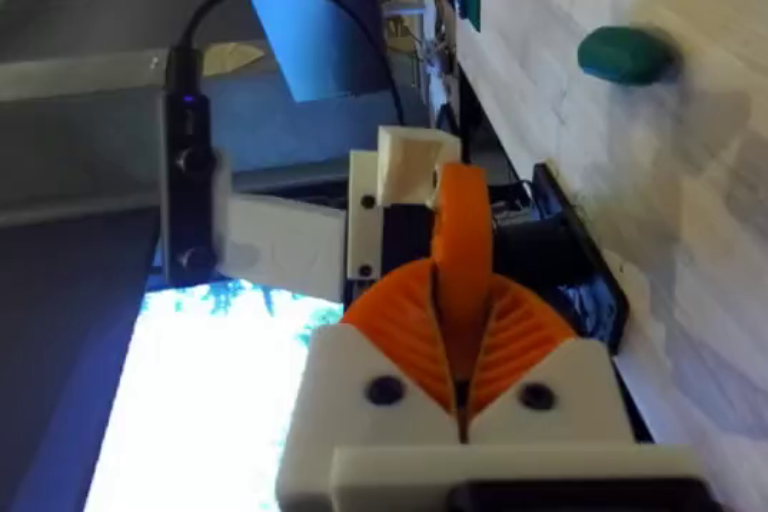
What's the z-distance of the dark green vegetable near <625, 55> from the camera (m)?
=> 0.296
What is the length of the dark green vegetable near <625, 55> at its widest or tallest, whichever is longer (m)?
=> 0.064
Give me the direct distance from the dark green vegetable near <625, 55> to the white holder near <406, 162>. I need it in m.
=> 0.139
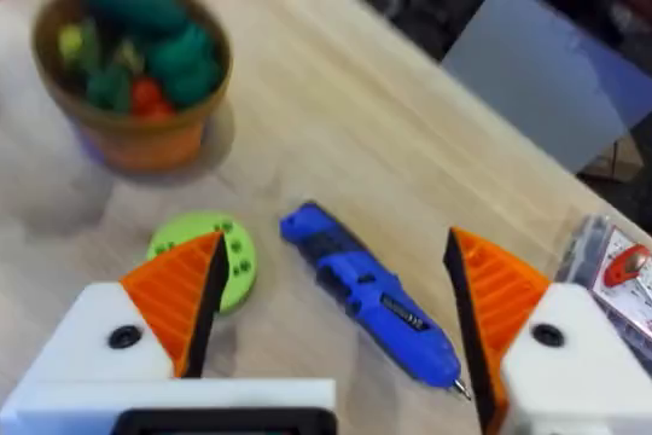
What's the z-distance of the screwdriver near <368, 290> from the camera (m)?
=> 0.384
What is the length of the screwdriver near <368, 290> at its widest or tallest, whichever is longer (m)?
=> 0.222
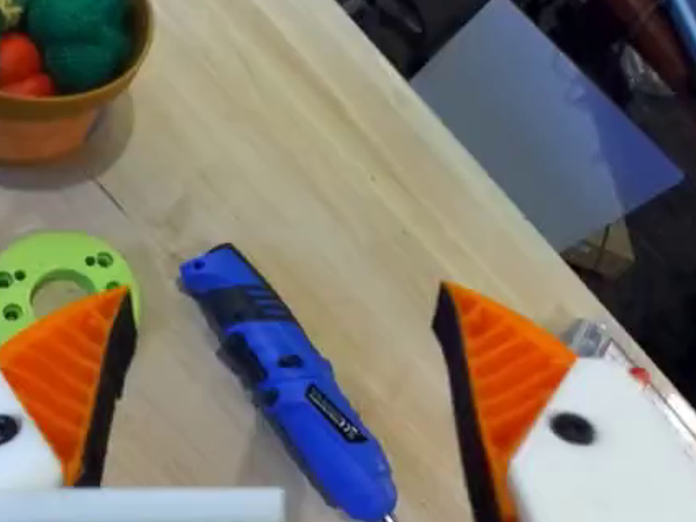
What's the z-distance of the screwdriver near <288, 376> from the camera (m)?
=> 0.373
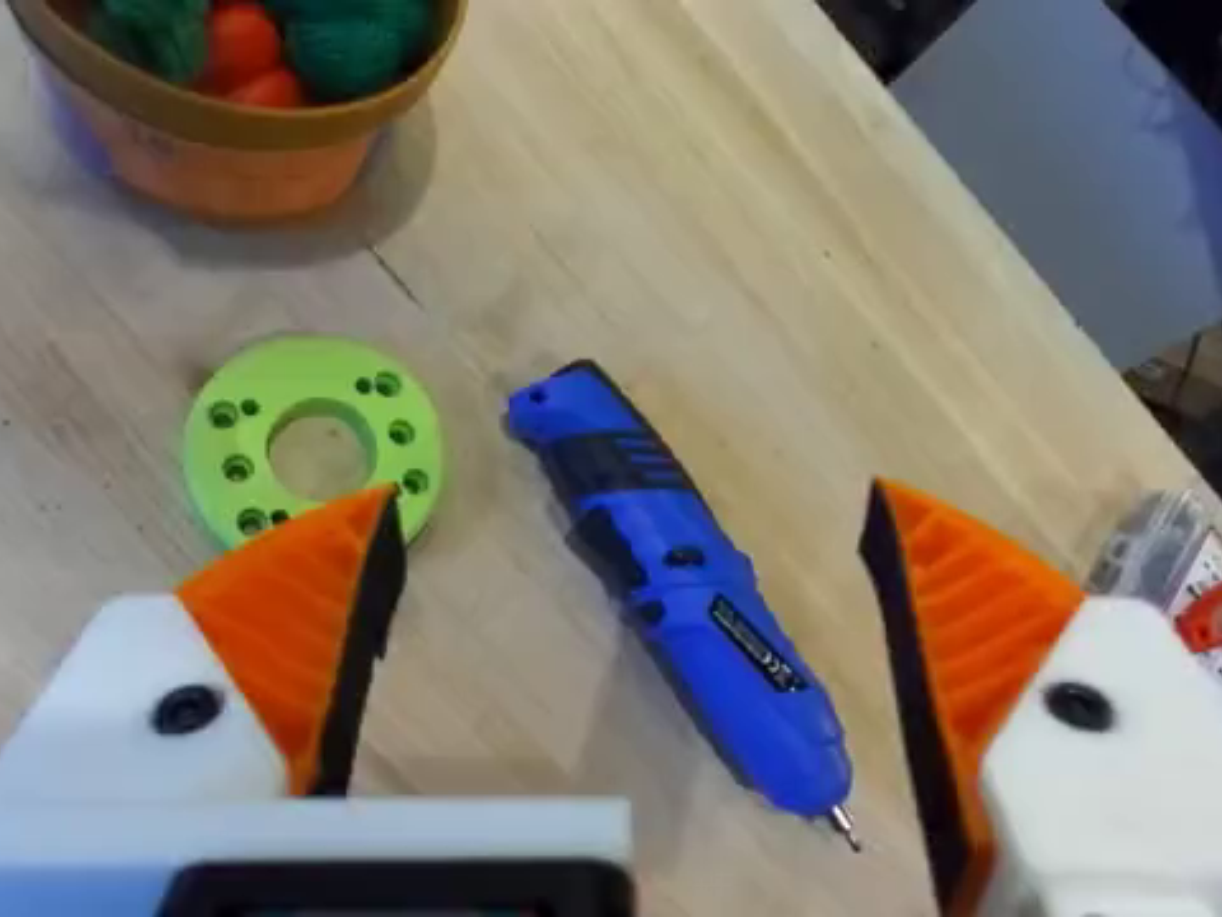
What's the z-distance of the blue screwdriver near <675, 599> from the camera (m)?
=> 0.354
